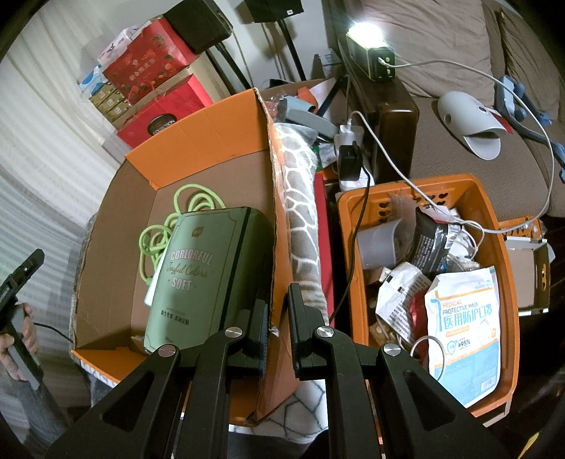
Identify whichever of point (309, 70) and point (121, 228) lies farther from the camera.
point (309, 70)
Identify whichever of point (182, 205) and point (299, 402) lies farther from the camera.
point (182, 205)
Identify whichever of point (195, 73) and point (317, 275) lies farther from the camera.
point (195, 73)
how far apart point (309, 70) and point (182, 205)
0.953 m
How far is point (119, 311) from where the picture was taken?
0.225 m
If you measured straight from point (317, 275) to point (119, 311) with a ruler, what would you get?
0.264 m
